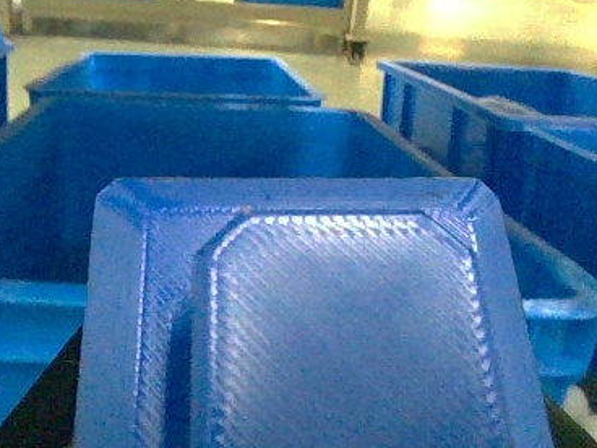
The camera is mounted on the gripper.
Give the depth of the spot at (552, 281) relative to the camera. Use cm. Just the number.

30.6

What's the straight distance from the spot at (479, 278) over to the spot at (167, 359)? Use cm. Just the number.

3.1

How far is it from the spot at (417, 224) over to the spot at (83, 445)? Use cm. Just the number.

3.9

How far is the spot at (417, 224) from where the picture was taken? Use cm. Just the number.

6.7

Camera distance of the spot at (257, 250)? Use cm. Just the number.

6.2

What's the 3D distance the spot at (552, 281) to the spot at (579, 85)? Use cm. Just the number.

90.2

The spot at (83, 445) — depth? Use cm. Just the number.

6.2

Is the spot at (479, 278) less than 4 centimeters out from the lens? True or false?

False

